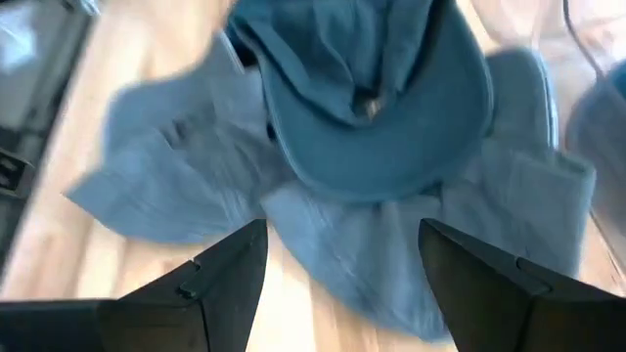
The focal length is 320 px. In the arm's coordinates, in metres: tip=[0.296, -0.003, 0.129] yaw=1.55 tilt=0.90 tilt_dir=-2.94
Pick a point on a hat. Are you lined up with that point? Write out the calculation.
Hat: at (377, 108)
Going straight down, the gripper lands at: (384, 295)
Offset right in the picture: about 0.011 m (measured parallel to the ground, though from here the point appears left of the landing spot)
Offset up in the picture: about 0.145 m
Picture right, in the arm's axes = (cos(yaw), sin(yaw)) = (cos(1.55), sin(1.55)) = (0.021, 1.000)
Picture up, in the arm's axes = (-sin(yaw), cos(yaw)) = (-1.000, 0.021)
Move = offset right * picture right + offset up * picture up = 0.011 * (0.021, 1.000) + 0.145 * (-1.000, 0.021) = (-0.145, 0.014) m
Target = tip + move = (0.296, -0.003) + (-0.145, 0.014) = (0.151, 0.011) m
Length of the move = sqrt((-0.145)^2 + 0.014^2) = 0.146 m
Lined up (within 0.02 m)? 0.146 >= 0.02, so no
